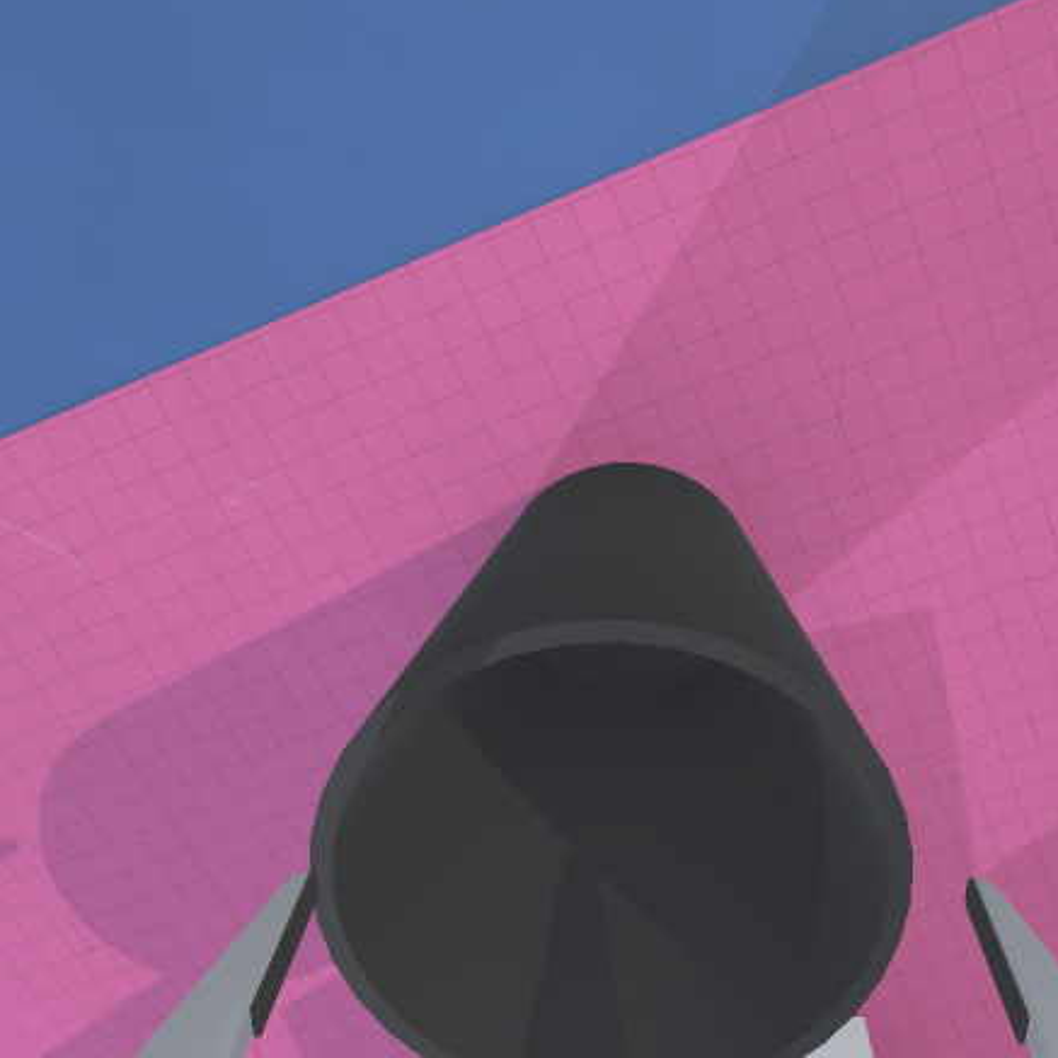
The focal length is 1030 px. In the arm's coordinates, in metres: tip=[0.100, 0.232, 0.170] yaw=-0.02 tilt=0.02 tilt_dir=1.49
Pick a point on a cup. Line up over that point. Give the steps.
Cup: pixel (613, 802)
Where the gripper would land: (646, 555)
Gap right in the picture ~ -0.005 m
Gap up in the picture ~ -0.037 m
Picture right, in the arm's axes = (cos(yaw), sin(yaw)) = (cos(-0.02), sin(-0.02)) = (1.000, -0.020)
Picture up, in the arm's axes = (-sin(yaw), cos(yaw)) = (0.020, 1.000)
Move = gap right * picture right + gap up * picture up = -0.005 * (1.000, -0.020) + (-0.037) * (0.020, 1.000) = (-0.006, -0.037) m
Goal = tip + move = (0.100, 0.232) + (-0.006, -0.037) = (0.094, 0.195) m
Length of the move = sqrt((-0.006)**2 + (-0.037)**2) = 0.037 m
Already lined up (within 0.02 m)? 0.037 >= 0.02, so no
